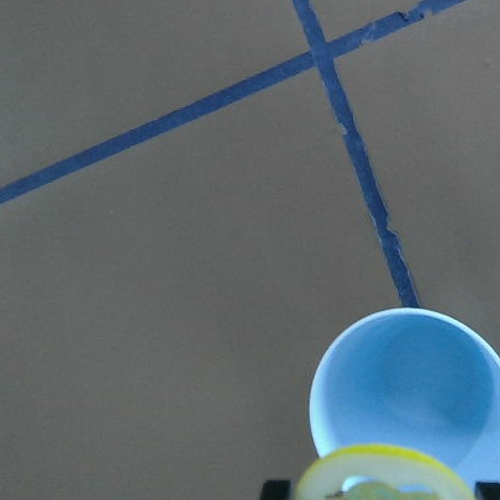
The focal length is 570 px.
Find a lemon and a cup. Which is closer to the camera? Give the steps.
Lemon: at (382, 469), depth ~ 14.7 cm
Cup: at (416, 393), depth ~ 28.4 cm
Compare the depths: 14.7 < 28.4
Closer: lemon
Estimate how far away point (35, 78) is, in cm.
35.7
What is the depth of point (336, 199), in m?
0.31
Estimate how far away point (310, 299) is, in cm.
30.6
